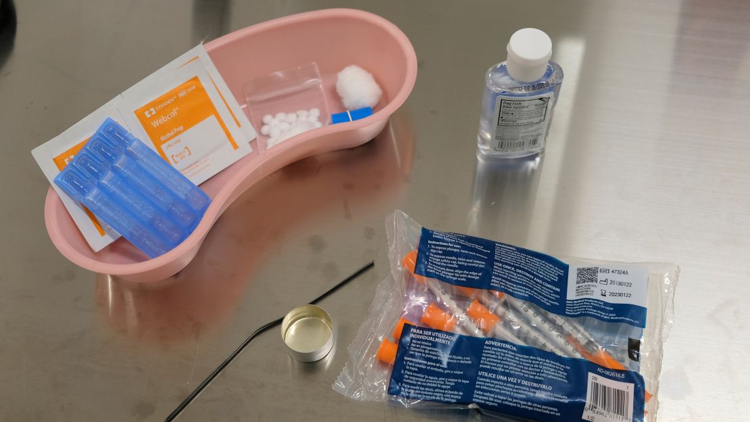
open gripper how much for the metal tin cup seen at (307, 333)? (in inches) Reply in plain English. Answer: The metal tin cup seen at (307, 333) has a width of 1.1 in.
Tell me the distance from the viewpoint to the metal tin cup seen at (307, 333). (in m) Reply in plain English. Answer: The distance between the lens and the metal tin cup seen at (307, 333) is 0.510 m.
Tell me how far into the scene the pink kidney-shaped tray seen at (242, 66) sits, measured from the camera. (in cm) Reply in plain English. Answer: The depth of the pink kidney-shaped tray seen at (242, 66) is 58.6 cm.
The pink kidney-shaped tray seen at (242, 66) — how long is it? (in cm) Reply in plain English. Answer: The maximum extent of the pink kidney-shaped tray seen at (242, 66) is roughly 21.8 cm.
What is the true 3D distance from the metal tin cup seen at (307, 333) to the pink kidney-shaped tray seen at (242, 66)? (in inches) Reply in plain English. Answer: The actual distance between the metal tin cup seen at (307, 333) and the pink kidney-shaped tray seen at (242, 66) is close to 6.5 in.
